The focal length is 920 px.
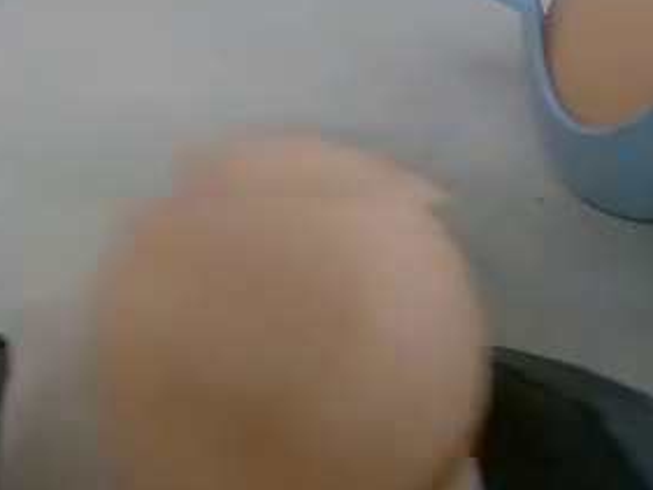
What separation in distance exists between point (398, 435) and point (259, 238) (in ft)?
0.07

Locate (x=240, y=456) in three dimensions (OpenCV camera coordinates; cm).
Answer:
(-0.8, 1.9, 8.3)

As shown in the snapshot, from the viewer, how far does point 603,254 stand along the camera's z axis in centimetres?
15.5

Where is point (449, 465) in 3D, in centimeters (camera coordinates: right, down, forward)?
(1.1, 2.0, 8.6)

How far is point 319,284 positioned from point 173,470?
0.075 ft

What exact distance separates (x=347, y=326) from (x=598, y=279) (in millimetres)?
78

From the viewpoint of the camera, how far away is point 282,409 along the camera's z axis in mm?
82

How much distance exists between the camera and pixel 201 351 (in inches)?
3.36

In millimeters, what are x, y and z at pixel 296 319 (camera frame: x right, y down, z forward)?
(-3, 7, 83)

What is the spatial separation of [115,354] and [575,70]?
0.316 ft

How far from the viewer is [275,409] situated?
8.2 cm

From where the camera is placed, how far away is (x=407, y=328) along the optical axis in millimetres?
84

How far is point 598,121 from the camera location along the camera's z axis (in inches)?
6.01

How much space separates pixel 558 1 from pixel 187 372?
105 mm

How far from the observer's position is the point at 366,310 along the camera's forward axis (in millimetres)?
84

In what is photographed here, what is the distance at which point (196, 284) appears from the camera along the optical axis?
87 millimetres

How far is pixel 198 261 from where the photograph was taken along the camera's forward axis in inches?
3.49
